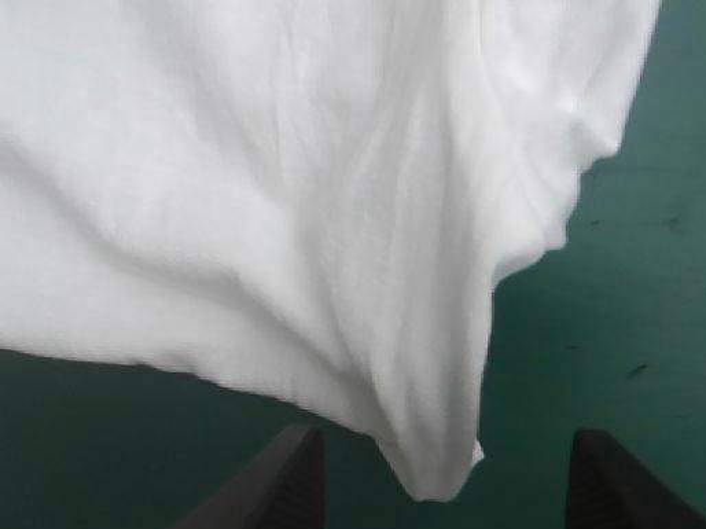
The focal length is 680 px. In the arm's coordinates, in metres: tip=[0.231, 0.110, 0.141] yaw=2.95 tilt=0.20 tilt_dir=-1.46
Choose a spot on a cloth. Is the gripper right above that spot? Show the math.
Cloth: pixel (276, 198)
Going straight down, the gripper lands at: (457, 380)
Offset right in the picture ≈ -0.046 m
Offset up in the picture ≈ 0.048 m
Picture right, in the arm's axes = (cos(yaw), sin(yaw)) = (cos(2.95), sin(2.95)) = (-0.982, 0.190)
Picture up, in the arm's axes = (-sin(yaw), cos(yaw)) = (-0.190, -0.982)
Move = offset right * picture right + offset up * picture up = -0.046 * (-0.982, 0.190) + 0.048 * (-0.190, -0.982) = (0.036, -0.056) m
New position = tip + move = (0.231, 0.110) + (0.036, -0.056) = (0.267, 0.054) m
Distance to move = sqrt(0.036^2 + (-0.056)^2) = 0.067 m
Lined up (within 0.02 m)? 0.067 >= 0.02, so no
